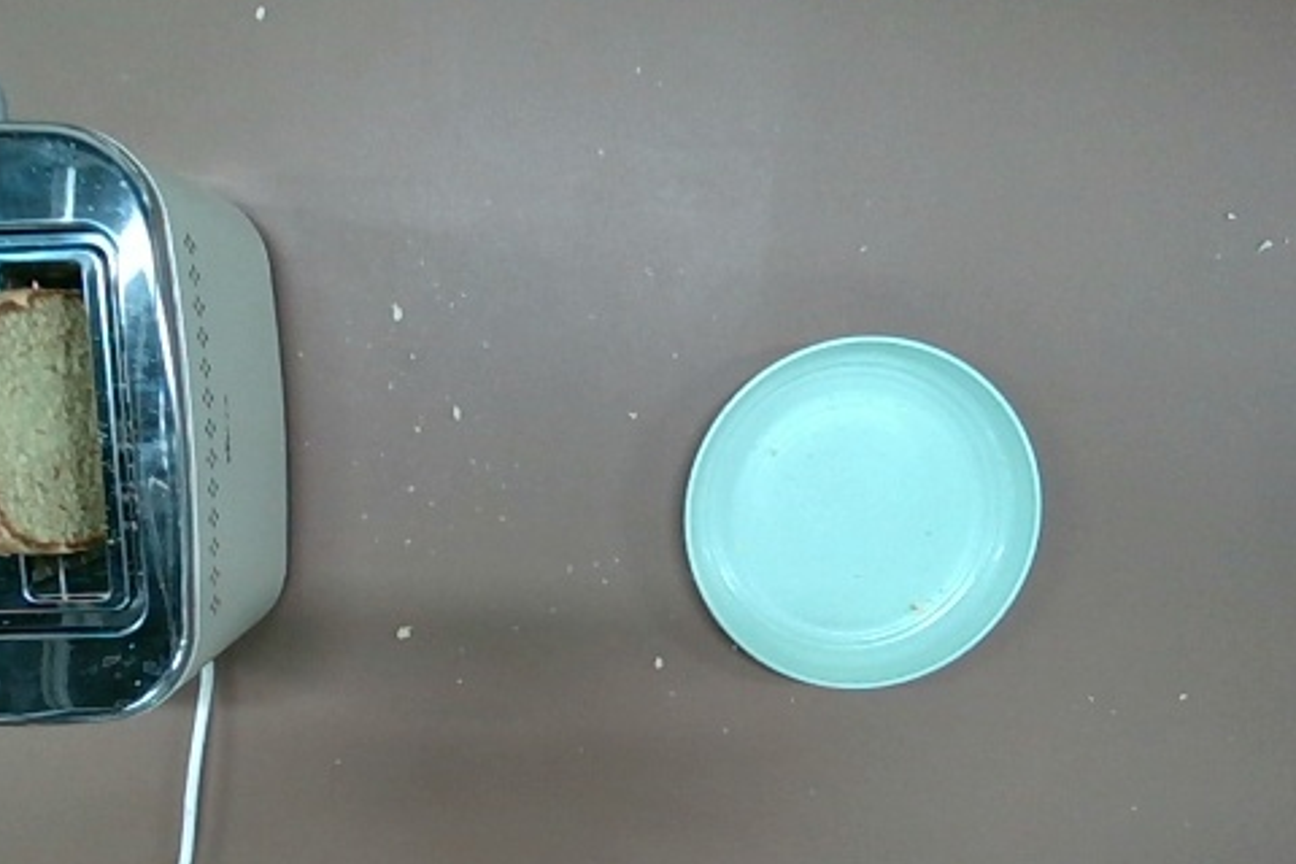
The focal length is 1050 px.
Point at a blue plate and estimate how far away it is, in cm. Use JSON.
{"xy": [862, 492], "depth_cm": 59.6}
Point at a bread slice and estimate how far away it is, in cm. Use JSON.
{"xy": [17, 406], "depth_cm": 40.0}
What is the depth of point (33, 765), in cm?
63.8
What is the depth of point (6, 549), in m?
0.41
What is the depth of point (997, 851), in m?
0.63
